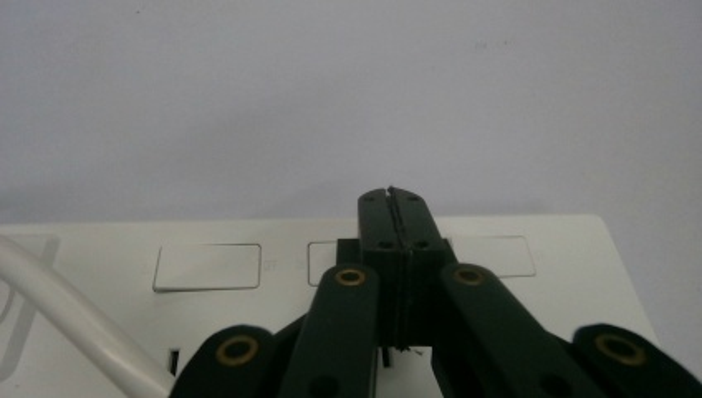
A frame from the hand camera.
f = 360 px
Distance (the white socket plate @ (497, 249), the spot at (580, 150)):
98 mm
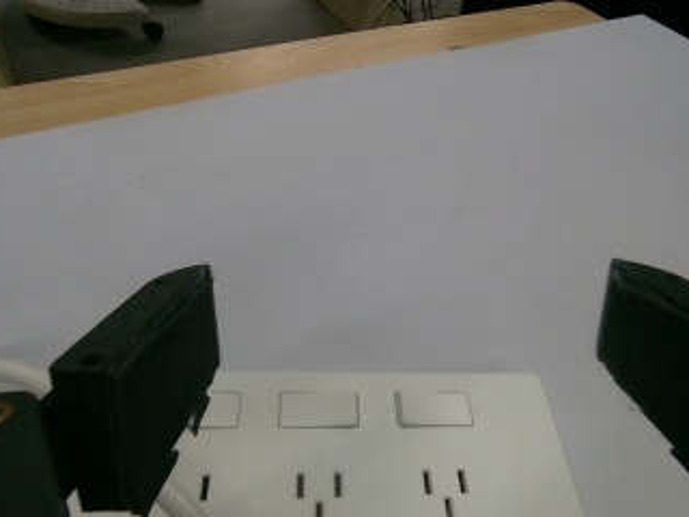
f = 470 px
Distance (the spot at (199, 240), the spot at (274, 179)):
65 mm
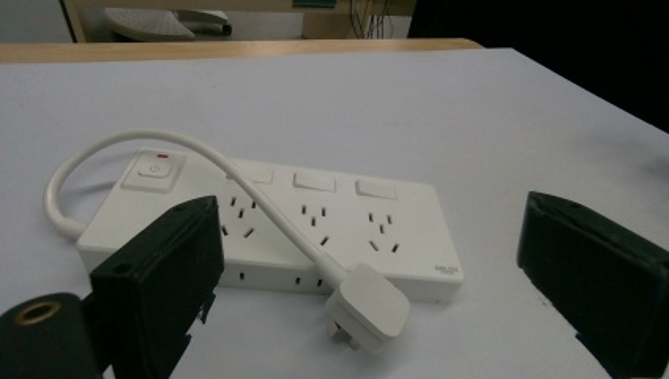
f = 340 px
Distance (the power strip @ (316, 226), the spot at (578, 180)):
307 mm
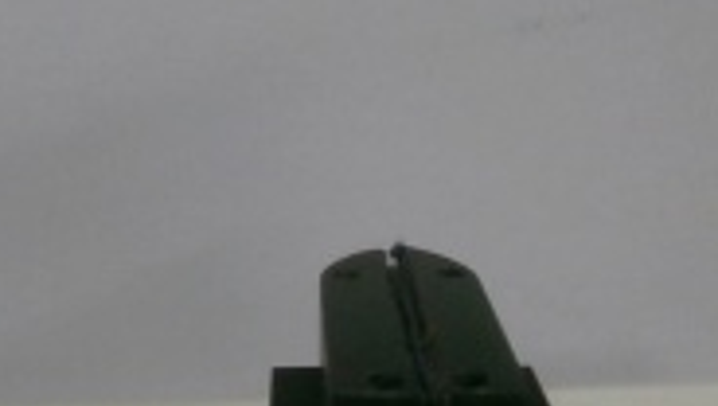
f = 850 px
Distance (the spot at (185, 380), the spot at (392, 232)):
60 mm
